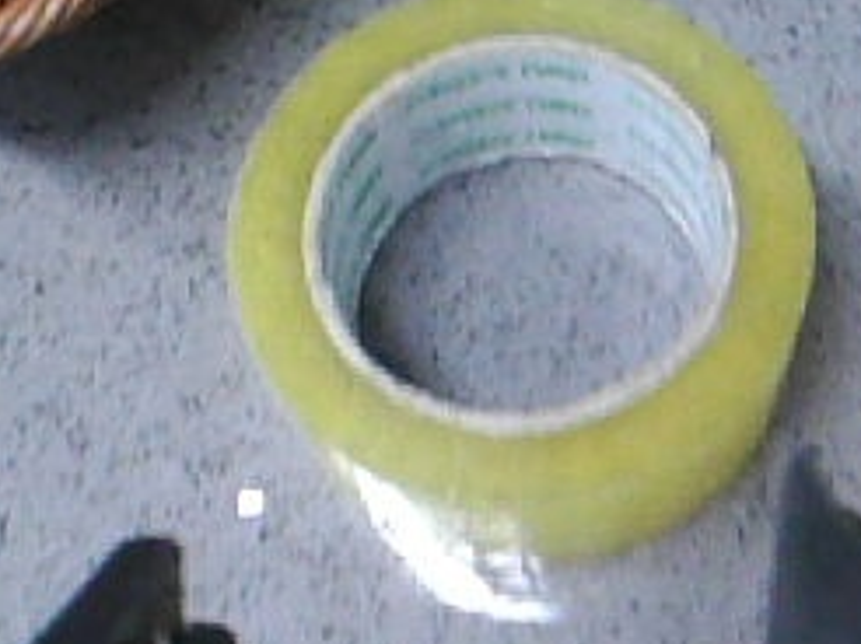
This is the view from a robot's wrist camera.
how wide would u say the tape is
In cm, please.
approx. 10.8 centimeters
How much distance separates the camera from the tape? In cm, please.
approx. 34.8 centimeters
